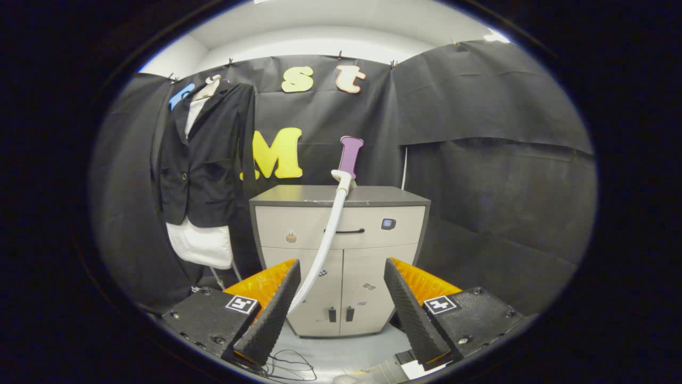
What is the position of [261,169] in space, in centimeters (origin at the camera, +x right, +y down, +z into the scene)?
(-45.2, -15.0, 83.8)

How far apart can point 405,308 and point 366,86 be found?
1166 mm

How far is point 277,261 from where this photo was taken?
1.526 feet

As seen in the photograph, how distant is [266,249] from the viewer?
0.455 meters

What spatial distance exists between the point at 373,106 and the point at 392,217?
0.805m

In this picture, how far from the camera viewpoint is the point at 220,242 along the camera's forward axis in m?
0.431

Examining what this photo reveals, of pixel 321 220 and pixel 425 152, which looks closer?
pixel 321 220

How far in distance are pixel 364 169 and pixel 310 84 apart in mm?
709

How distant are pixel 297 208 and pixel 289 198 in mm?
52

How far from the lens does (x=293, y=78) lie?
789 mm

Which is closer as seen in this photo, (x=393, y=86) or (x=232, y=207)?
(x=232, y=207)

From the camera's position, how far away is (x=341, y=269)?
48.6 centimetres

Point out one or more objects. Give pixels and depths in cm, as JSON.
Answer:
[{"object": "dark handle", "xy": [346, 231], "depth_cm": 45.9}, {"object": "jacket", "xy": [205, 160], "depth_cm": 41.6}, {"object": "steamer", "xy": [349, 160], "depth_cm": 95.9}, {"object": "pale cabinet", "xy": [298, 224], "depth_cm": 45.2}]

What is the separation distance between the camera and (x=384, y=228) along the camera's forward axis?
0.473 m

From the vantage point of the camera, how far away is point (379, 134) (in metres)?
0.950

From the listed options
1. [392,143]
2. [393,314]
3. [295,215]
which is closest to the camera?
[295,215]

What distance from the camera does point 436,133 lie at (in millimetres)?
674

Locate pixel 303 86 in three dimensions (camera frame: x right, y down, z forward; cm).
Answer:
(-25.6, -74.5, 81.1)
